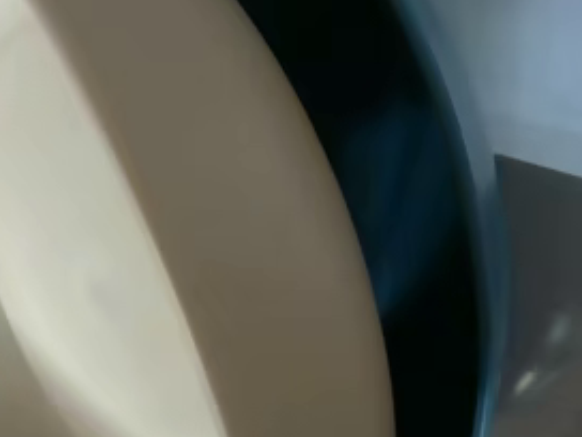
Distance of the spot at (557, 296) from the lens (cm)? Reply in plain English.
The camera is 15.0 centimetres from the spot at (557, 296).
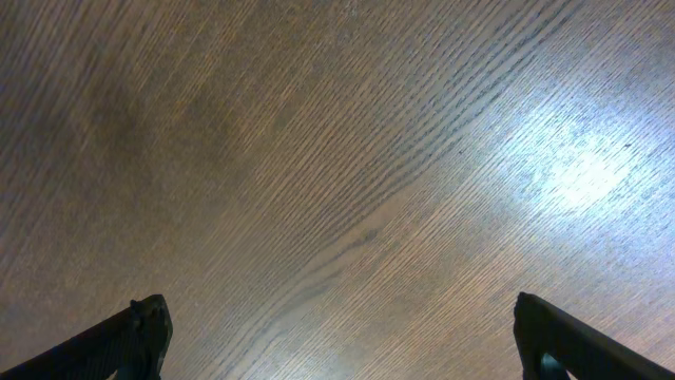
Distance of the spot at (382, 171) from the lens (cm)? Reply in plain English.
The camera is 20.7 centimetres from the spot at (382, 171).
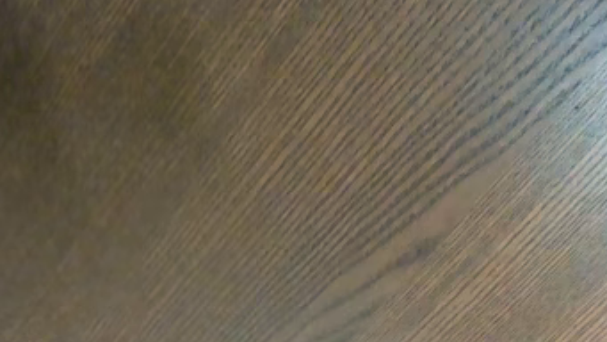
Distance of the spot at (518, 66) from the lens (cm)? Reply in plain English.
The camera is 19.2 centimetres from the spot at (518, 66).
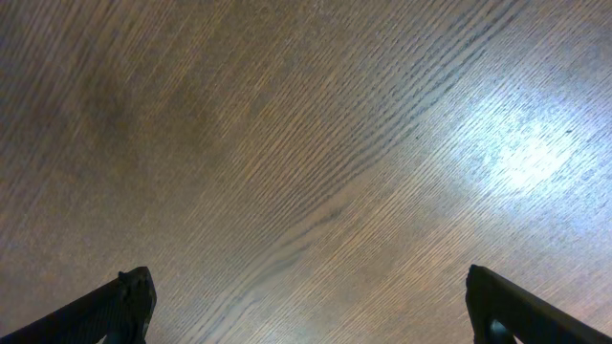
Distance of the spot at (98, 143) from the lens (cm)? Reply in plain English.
The camera is 19.9 centimetres from the spot at (98, 143).
